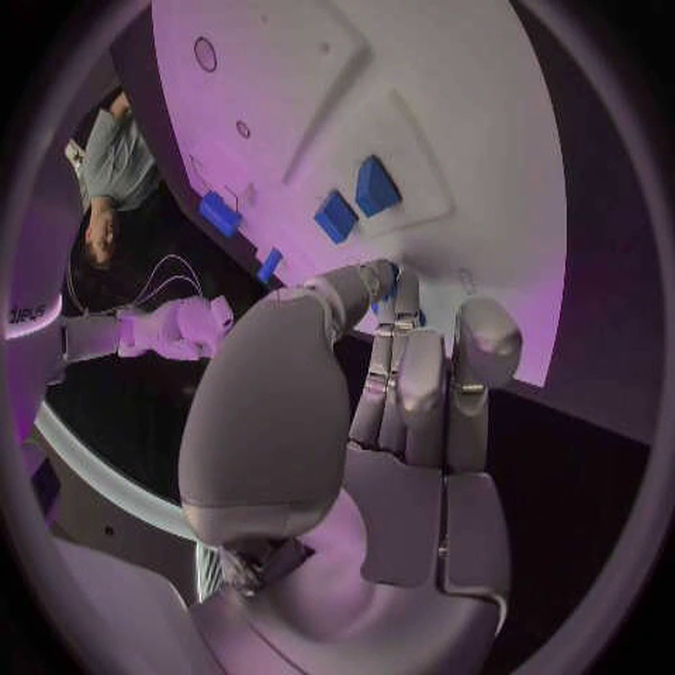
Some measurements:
(1) How much more distant than the spot at (391, 161) is the spot at (329, 211)? Measure in mm.
Solution: 33
(2) How much more distant than the spot at (487, 215) is the spot at (191, 345)? Measure in mm.
Solution: 266
(3) How much more distant than the spot at (468, 189) is the spot at (440, 296)? Measure in mm.
Solution: 74
(4) From where this photo was taken, how far away is the spot at (314, 253)? Measure in mm.
Solution: 207
(5) Now find how far the spot at (329, 211) is from the spot at (468, 189). Measure in mm.
Solution: 75
(6) Distance of the spot at (440, 296) relative to the spot at (314, 253)? Measure in mm.
Solution: 139
